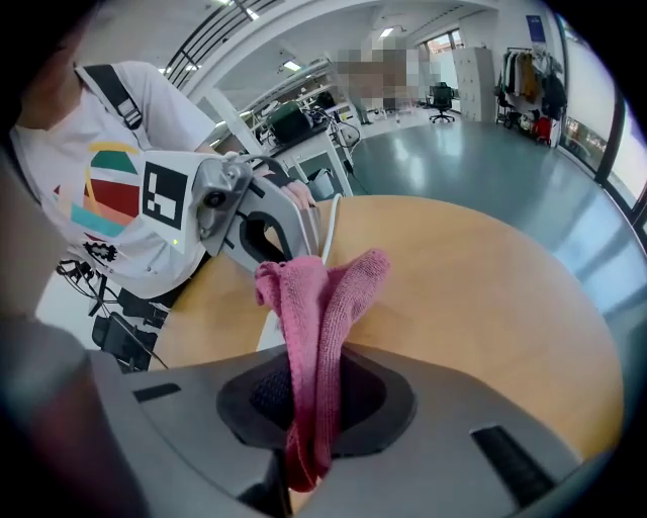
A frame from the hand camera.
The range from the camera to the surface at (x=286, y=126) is 91.5 cm.
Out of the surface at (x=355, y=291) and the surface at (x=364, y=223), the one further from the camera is the surface at (x=364, y=223).
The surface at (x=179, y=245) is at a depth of 11.3 cm.
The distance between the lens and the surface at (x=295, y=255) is 13.3 cm.
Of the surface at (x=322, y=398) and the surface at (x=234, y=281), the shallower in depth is the surface at (x=322, y=398).
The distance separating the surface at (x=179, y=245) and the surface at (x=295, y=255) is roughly 11.2 cm.
